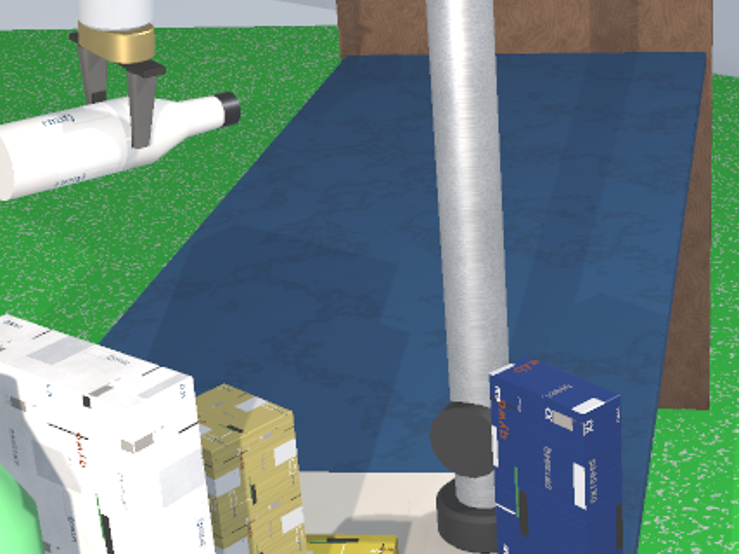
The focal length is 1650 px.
What depth does the camera see the surface at (9, 463) at?
A) 0.7 m B) 1.7 m C) 1.1 m D) 2.7 m
=> C
Depth to the surface at (101, 139), please.
A) 1.4 m B) 0.9 m C) 2.1 m D) 3.2 m
=> A
Which is nearer to us in this shot, the box near (113, 532) or the bottle near (90, 142)?
A) the box B) the bottle
=> A
How far is the surface at (547, 279) from where the picture was taken?
A) 1.0 m B) 1.9 m
=> B
